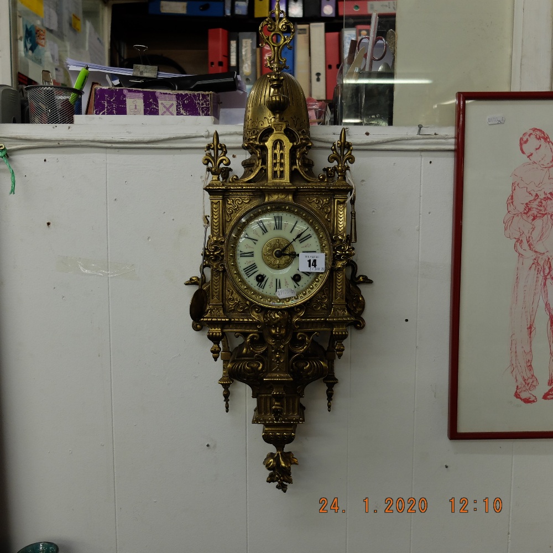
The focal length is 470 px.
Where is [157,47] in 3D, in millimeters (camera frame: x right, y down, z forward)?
(-518, -995, 2049)

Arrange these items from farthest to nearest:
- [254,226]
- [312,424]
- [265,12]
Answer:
[265,12]
[312,424]
[254,226]

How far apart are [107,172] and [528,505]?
130 centimetres

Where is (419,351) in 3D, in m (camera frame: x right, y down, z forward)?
(0.34, 0.18, 1.13)

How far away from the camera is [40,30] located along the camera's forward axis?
1.27 metres

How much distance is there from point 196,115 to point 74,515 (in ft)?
3.33

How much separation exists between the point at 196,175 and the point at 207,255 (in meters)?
0.23

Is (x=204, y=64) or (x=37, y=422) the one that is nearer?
(x=37, y=422)

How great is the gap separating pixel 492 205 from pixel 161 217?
77 centimetres

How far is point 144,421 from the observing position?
44.7 inches

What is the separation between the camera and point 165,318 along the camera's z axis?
112 cm

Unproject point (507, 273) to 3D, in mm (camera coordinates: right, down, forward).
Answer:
(541, -7, 1101)

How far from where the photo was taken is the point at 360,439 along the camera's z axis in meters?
1.14

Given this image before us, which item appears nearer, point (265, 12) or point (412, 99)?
point (412, 99)

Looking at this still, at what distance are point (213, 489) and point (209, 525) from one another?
3.6 inches

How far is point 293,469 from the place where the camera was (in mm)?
1151

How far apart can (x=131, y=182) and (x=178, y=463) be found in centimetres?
68

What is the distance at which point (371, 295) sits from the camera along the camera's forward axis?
3.67ft

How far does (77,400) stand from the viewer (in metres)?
1.13

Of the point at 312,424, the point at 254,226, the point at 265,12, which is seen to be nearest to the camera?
the point at 254,226

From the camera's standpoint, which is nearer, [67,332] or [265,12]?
[67,332]

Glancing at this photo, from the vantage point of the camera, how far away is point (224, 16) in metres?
1.86

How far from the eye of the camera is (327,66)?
1.80 metres
